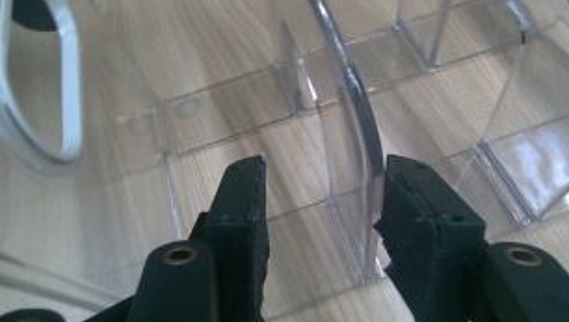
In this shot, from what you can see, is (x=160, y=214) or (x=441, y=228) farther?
(x=160, y=214)

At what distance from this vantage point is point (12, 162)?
0.248 m

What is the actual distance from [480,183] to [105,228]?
0.646 feet

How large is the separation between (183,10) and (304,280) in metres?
0.213

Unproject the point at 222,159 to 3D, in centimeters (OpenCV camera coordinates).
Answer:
(-3.5, -0.1, 22.8)

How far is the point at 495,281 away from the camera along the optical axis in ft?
0.212

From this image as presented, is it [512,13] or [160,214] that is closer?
[160,214]

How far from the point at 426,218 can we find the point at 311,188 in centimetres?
13.8

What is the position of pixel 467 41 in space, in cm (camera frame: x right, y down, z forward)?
(11.1, -7.2, 24.2)

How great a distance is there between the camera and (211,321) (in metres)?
0.057

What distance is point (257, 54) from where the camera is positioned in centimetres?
26.3

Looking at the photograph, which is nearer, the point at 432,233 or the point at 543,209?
the point at 432,233

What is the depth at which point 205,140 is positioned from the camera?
9.28 inches

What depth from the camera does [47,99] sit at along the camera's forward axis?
273mm

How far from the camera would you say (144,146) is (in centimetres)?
24.0

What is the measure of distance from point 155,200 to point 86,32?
0.159 m

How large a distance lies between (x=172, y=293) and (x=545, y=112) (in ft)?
0.723

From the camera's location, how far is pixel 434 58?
0.786 ft

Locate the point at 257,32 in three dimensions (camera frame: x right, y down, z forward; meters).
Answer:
(-0.018, -0.086, 0.273)

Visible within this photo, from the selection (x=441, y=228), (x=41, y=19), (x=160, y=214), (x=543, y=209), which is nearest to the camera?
(x=441, y=228)

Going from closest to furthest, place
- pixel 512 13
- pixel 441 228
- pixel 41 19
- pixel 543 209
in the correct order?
pixel 441 228 < pixel 41 19 < pixel 543 209 < pixel 512 13

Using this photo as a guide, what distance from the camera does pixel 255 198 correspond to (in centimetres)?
8.5

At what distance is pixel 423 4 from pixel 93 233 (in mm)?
243
